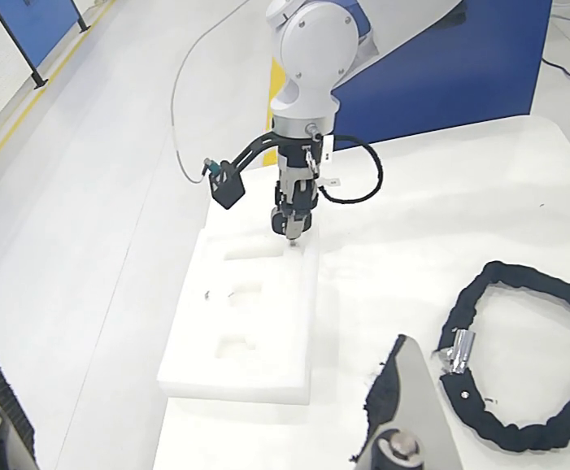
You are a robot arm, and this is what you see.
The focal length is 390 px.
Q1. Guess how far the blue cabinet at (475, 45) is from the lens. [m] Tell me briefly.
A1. 0.787m.

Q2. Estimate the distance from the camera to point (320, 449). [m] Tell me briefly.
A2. Close to 0.426m.

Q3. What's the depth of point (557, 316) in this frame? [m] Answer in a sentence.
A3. It's roughly 0.507m from the lens.

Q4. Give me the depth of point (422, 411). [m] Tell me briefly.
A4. About 0.096m.

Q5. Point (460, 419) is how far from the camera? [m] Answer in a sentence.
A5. I'd say 0.425m.

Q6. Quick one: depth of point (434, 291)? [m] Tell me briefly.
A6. 0.564m or so.

